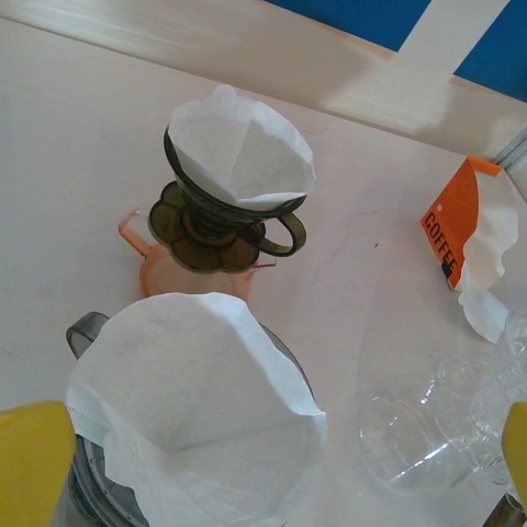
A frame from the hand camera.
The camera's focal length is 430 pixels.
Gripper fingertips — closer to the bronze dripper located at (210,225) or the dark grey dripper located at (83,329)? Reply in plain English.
The dark grey dripper is the closer one.
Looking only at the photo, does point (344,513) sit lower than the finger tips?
Yes.
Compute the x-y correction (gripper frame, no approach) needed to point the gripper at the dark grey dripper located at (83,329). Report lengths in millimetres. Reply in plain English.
Move the gripper 87mm to the left and 34mm down.
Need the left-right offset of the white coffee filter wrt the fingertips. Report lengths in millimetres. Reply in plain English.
Something like 45mm to the left.
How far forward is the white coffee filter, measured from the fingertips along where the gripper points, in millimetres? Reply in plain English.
Approximately 91mm.
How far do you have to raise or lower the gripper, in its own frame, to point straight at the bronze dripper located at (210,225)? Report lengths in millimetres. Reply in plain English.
The TCP, moving up or down in the end effector's frame to center on the bronze dripper located at (210,225), needs to go 39mm down.
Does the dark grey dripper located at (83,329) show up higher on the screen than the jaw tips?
Yes.
